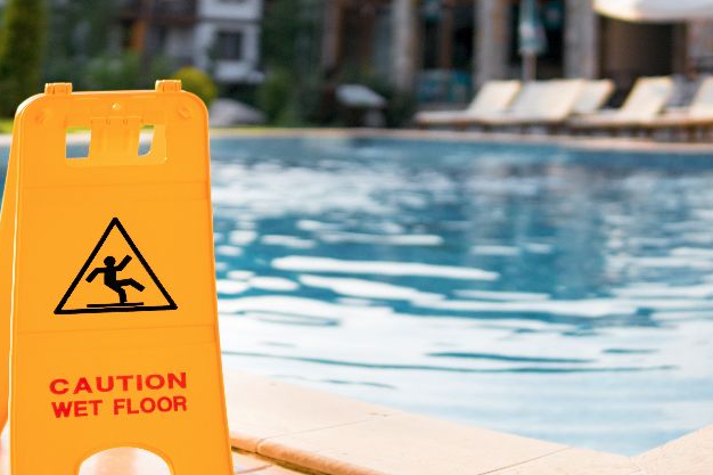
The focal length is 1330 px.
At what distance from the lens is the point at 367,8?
3218 centimetres

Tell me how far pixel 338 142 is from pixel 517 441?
773 inches

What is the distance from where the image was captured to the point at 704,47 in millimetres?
30900

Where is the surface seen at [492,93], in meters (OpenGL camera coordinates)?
(2.51, 2.65, -24.57)

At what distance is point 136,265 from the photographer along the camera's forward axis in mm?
2811

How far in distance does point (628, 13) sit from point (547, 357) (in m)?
16.5

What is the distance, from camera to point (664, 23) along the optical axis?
1272 inches

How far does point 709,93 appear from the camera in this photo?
21.1 m

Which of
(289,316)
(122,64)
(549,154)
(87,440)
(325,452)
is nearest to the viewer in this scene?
(87,440)

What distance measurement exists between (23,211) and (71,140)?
15.4 meters

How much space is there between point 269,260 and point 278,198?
438cm

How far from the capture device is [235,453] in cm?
352

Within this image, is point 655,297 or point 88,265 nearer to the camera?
point 88,265

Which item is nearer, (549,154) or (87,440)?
(87,440)

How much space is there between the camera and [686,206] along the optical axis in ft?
41.2

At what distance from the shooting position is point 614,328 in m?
6.66

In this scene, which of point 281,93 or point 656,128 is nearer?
point 656,128

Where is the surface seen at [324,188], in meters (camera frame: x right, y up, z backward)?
(-0.36, 0.54, -14.61)

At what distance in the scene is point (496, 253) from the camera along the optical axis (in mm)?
9436

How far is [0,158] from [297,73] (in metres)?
15.6

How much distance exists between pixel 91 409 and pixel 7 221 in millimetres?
680

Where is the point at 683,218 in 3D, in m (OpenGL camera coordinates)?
(2.86, 0.17, -11.61)

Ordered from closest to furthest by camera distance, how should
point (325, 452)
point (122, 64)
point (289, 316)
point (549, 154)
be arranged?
point (325, 452) → point (289, 316) → point (549, 154) → point (122, 64)
